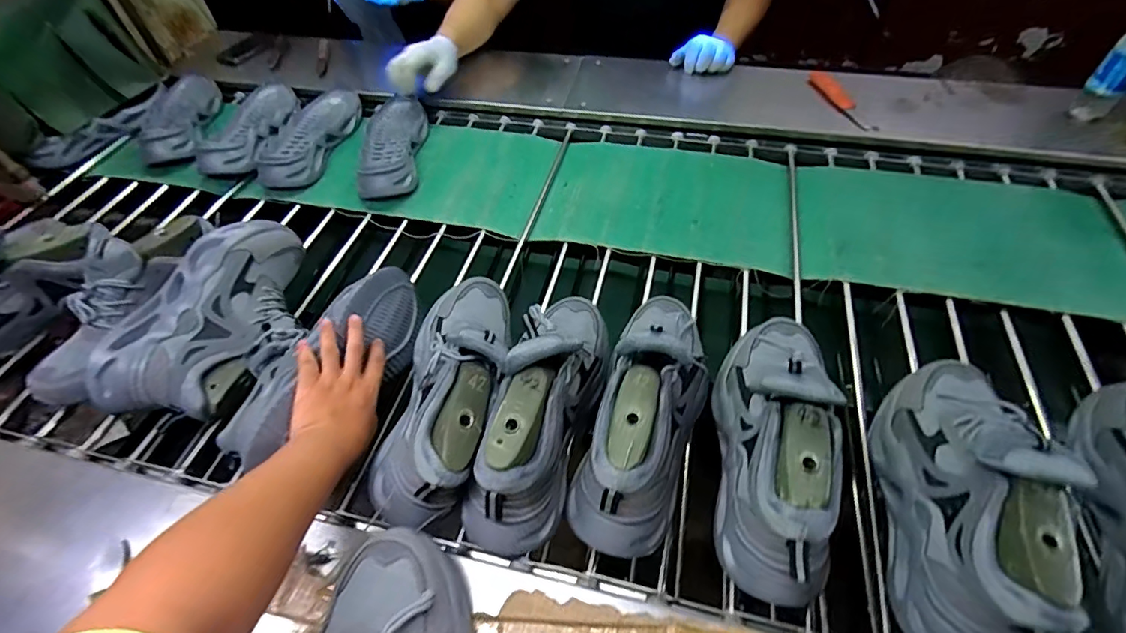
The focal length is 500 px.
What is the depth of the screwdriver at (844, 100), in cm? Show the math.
Edges: (812, 71), (873, 132)
Physical size parallel to the image plane ≈ 16.4 cm
Size in the image = √((873 − 812)² + (132 − 71)²) = 86 px
Depth = focal length × physical size ÷ size in the image = 500 × 16.4 ÷ 86 = 95.3 cm
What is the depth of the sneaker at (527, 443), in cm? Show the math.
Edges: (577, 296), (499, 556)
Physical size parallel to the image plane ≈ 28.7 cm
Size in the image = √((577 − 499)² + (556 − 296)²) = 271 px
Depth = focal length × physical size ÷ size in the image = 500 × 28.7 ÷ 271 = 53.0 cm
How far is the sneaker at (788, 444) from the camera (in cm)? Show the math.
Edges: (780, 316), (780, 607)
Physical size parallel to the image plane ≈ 29.0 cm
Size in the image = 607 − 316 = 291 px
Depth = focal length × physical size ÷ size in the image = 500 × 29.0 ÷ 291 = 49.8 cm
